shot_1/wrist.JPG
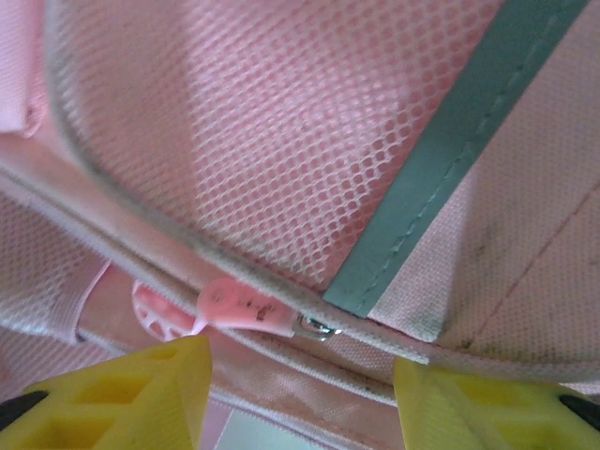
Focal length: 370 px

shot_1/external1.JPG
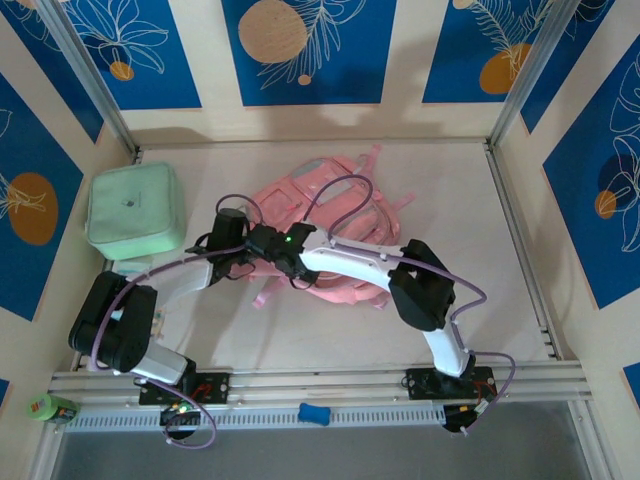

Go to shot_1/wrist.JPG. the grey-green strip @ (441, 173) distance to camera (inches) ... 2.7
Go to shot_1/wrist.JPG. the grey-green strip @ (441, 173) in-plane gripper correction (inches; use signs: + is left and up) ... -1.0, +2.0
